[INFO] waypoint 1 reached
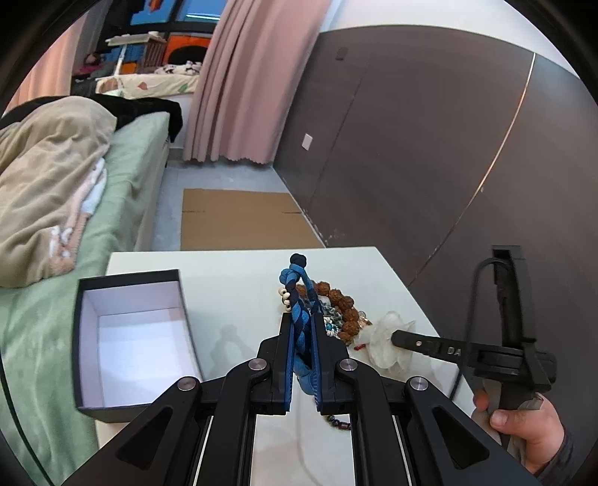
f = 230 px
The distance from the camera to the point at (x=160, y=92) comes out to 39 inches.
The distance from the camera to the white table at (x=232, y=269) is 11 inches.
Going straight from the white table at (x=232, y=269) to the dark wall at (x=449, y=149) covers 28 inches.
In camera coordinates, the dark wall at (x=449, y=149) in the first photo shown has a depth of 22 inches.
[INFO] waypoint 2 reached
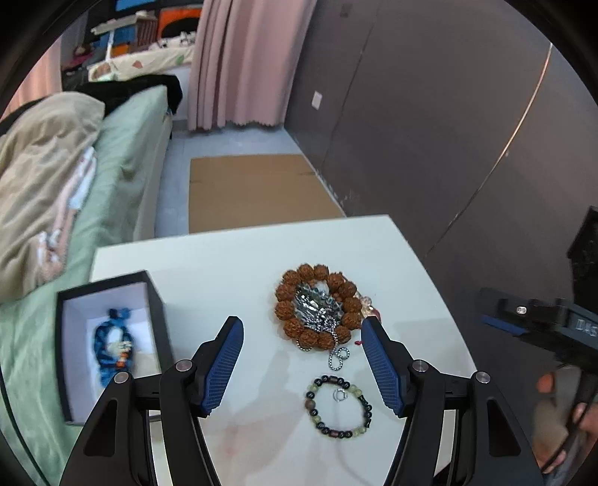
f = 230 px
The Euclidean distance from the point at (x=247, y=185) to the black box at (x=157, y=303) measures 38 inches.
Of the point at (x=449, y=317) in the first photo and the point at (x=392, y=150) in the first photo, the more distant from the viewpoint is the point at (x=392, y=150) in the first photo.
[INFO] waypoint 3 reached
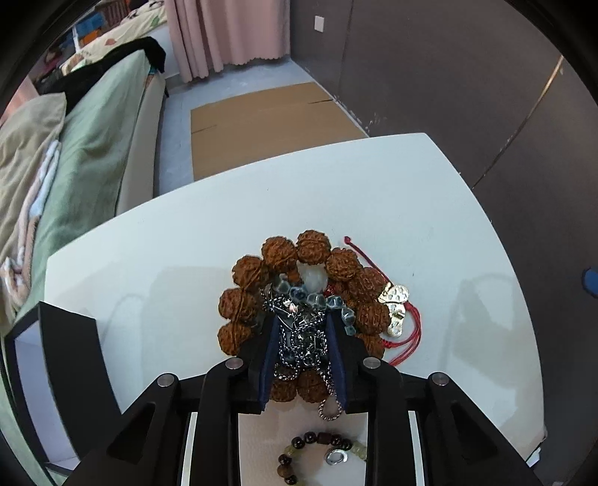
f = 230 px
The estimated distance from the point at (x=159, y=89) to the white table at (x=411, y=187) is 50 inches.
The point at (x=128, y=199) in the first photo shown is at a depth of 14 inches.
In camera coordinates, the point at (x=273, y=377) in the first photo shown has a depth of 3 inches.
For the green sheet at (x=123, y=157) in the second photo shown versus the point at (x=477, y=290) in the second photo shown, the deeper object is the point at (x=477, y=290) in the second photo shown.
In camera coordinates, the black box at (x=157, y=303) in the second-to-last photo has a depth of 7 inches.
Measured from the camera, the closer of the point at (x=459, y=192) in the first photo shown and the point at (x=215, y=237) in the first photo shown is the point at (x=459, y=192) in the first photo shown.
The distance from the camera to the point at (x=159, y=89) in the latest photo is 29 inches.
